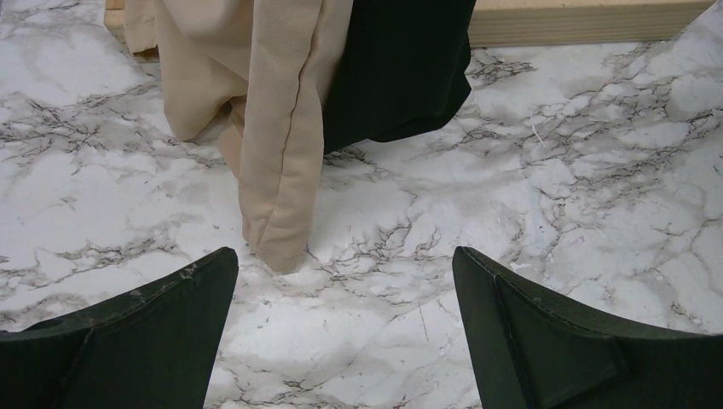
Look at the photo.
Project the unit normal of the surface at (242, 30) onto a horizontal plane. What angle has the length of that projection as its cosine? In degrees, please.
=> 6°
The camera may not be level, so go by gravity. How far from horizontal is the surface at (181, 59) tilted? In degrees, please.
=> 47°
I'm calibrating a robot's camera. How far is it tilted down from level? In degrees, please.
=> 74°
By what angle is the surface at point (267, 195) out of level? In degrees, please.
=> 69°
